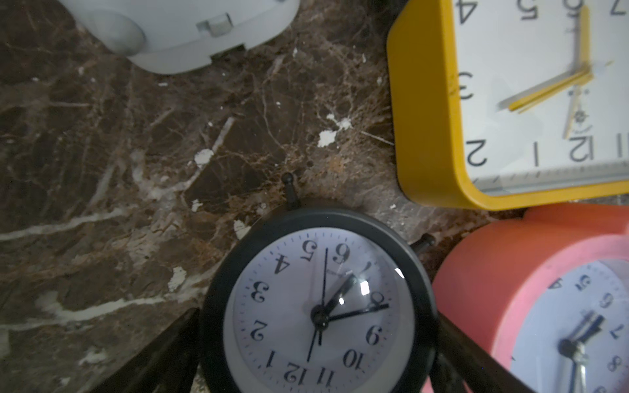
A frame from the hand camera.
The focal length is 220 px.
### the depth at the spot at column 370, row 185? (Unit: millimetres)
118 mm.

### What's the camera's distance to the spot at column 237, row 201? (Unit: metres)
0.113 m.

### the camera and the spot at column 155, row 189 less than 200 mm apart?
Yep.

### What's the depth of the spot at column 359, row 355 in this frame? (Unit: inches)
3.3 in.

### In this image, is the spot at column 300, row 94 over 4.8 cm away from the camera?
Yep.

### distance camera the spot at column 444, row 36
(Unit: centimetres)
7.8 cm.

